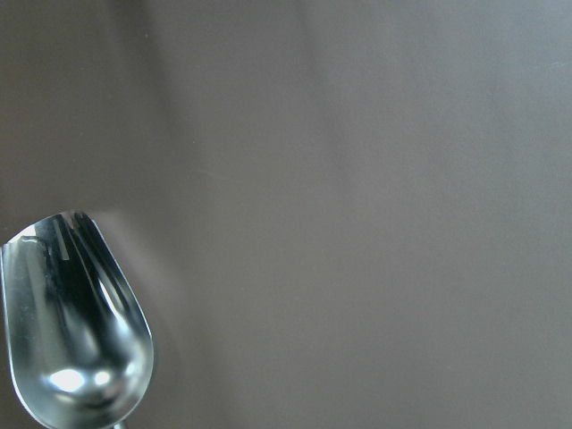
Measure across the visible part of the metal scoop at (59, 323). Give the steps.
True size ~ 8.6 cm
Endpoints: (6, 330), (142, 313)
Size in the image = sqrt((142 - 6)**2 + (330 - 313)**2) = 137 px
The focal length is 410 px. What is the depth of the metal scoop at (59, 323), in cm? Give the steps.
Depth = focal length * true size / size in the image = 410 * 8.6 / 137 = 25.7 cm
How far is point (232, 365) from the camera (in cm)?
30.5
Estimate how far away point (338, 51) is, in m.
0.28
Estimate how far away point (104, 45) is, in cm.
27.8
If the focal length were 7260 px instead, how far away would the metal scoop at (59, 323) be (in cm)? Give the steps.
Depth = focal length * true size / size in the image = 7260 * 8.6 / 137 = 455.7 cm
